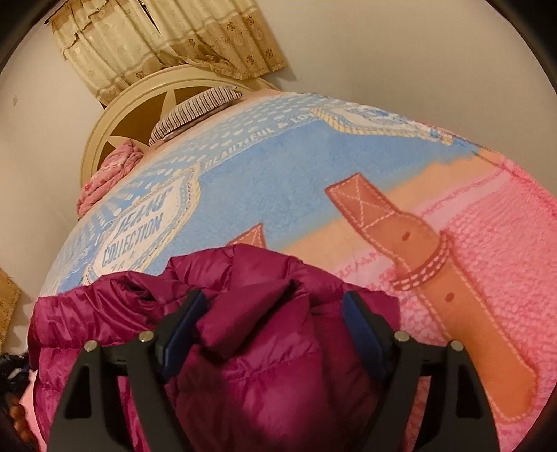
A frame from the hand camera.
Estimate the camera's range to pixel (x=250, y=378). Roughly is fine. Say it as you would aloud.
=> nine centimetres
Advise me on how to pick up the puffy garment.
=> Pinch a raised fold gently and lift slowly.
What's the distance from my viewpoint to the magenta puffer jacket at pixel (x=244, y=348)? Roughly is fine. Say it as you would aloud.
=> ten centimetres
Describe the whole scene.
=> A bed with a curved headboard stands against a plain wall, with patterned curtains hanging nearby. It is covered with a blue, pink and cream patterned spread, with pillows at the far end. A shiny, dark magenta puffy garment lies in the foreground, with dark gripper fingers in front of it.
Distance, the magenta puffer jacket at pixel (x=244, y=348) to pixel (x=93, y=245)? Roughly is fine. Say it as you would aloud.
=> fifty-six centimetres
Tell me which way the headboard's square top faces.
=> The headboard's top is curved, not square.
Which is the closer of the two, pixel (x=237, y=138) or the bed blanket at pixel (x=279, y=167)?
=> the bed blanket at pixel (x=279, y=167)
